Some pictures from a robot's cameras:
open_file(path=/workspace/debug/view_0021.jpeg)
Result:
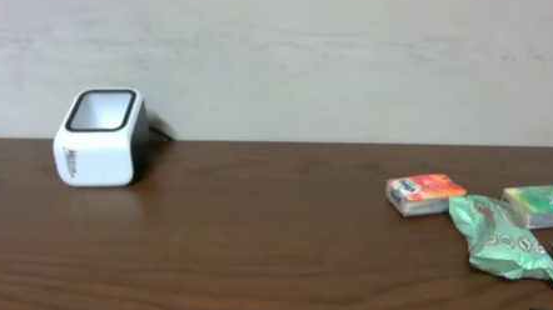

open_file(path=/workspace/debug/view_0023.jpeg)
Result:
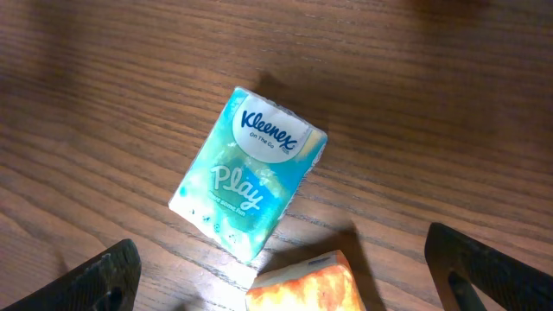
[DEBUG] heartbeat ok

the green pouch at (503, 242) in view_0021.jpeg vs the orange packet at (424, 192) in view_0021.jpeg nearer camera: The green pouch.
